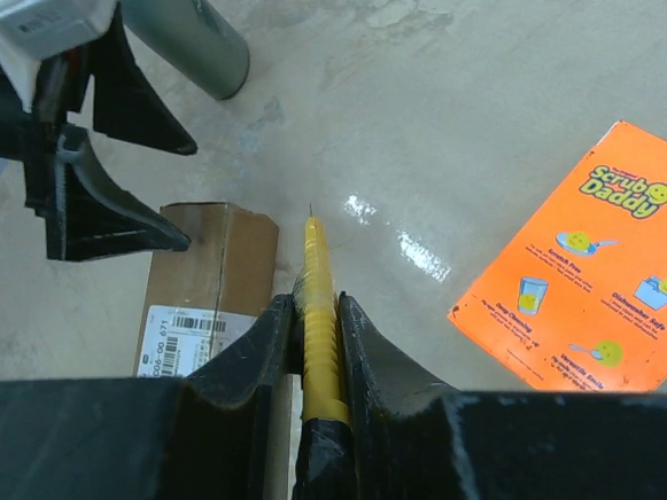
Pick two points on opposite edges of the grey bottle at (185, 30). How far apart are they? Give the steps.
Actual size: about 6.7 cm
Endpoints: (160, 56), (212, 4)
Size in the image = sqrt((212 - 160)^2 + (56 - 4)^2) = 74 px
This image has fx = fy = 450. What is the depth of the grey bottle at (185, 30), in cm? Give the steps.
Distance from the camera = focal length * actual size / size in the image = 450 * 6.7 / 74 = 40.7 cm
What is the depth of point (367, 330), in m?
0.109
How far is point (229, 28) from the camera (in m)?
0.432
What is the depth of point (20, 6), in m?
0.186
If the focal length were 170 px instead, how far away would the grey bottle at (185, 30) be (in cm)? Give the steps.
Distance from the camera = focal length * actual size / size in the image = 170 * 6.7 / 74 = 15.4 cm
